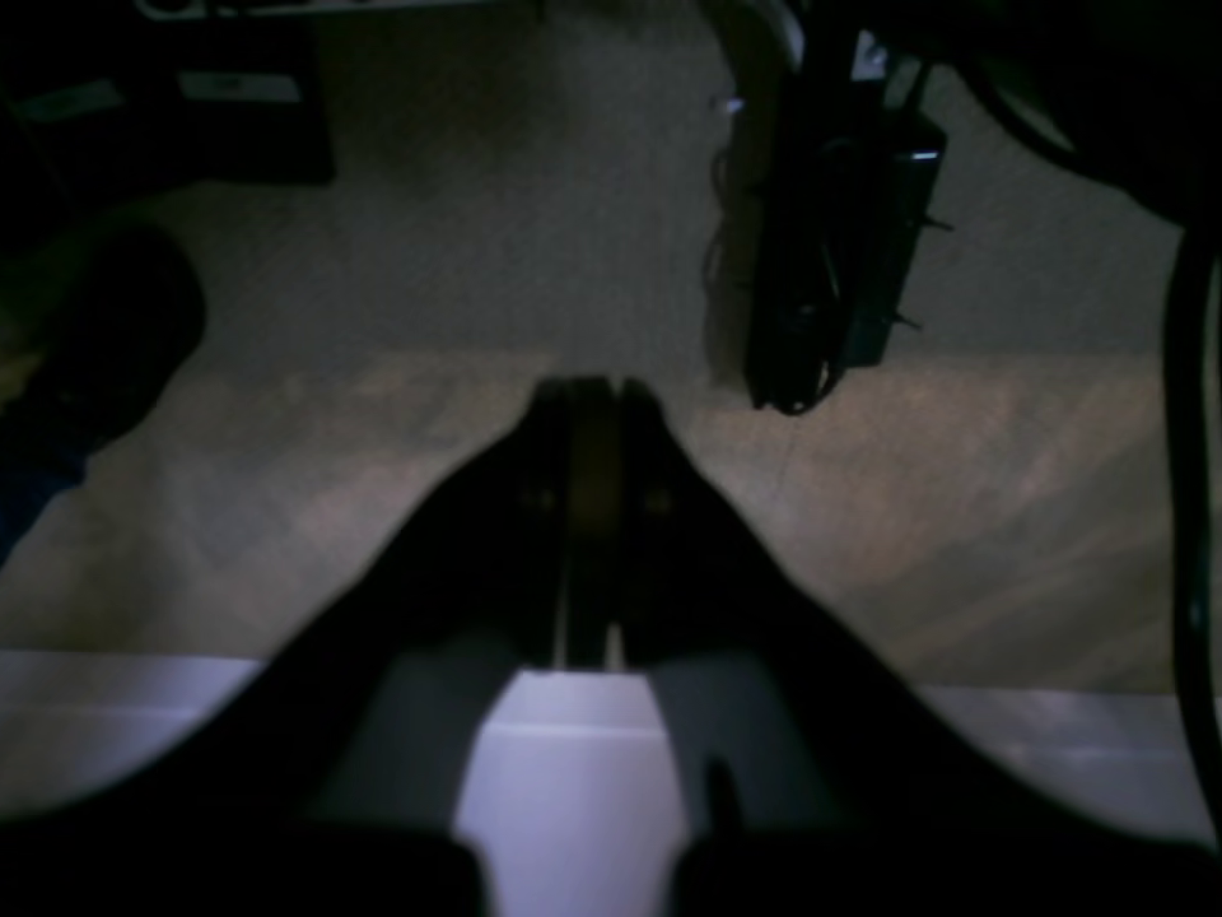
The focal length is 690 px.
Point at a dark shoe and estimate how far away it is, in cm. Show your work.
Location: (136, 313)
Endpoints: (72, 422), (178, 248)
Apparent size = sqrt((178 - 72)**2 + (422 - 248)**2) = 204 px
Physical size ~ 17.1 cm
Distance from the camera = focal length * physical size / apparent size = 690 * 17.1 / 204 = 57.8 cm
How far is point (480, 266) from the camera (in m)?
0.593
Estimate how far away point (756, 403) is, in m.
0.629
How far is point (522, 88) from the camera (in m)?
0.499
